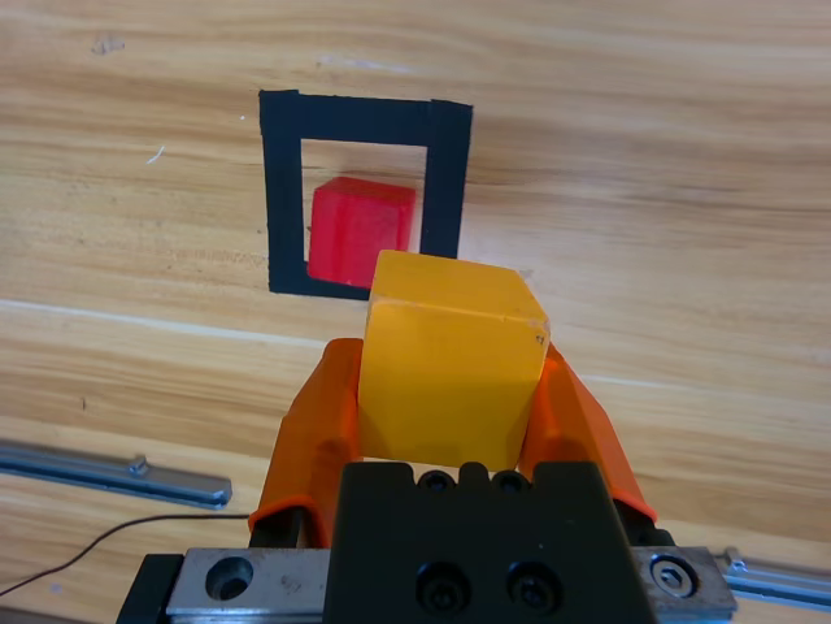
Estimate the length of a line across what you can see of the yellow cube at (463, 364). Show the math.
True span ≈ 4.2 cm
Endpoints: (362, 350), (538, 376)
Span in the image = √((538 - 362)² + (376 - 350)²) = 178 px
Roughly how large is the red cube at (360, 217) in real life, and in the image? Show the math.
True span ≈ 5.0 cm
Endpoints: (350, 285), (367, 181)
Span in the image = √((367 - 350)² + (285 - 181)²) = 105 px
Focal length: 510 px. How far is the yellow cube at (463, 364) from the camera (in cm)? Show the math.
Distance = focal length × true span / span in the image = 510 × 4.2 / 178 = 12.0 cm
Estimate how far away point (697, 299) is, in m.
0.25
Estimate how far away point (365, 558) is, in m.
0.07
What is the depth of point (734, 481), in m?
0.29
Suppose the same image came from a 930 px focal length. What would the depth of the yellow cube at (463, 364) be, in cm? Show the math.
Distance = focal length × true span / span in the image = 930 × 4.2 / 178 = 21.9 cm
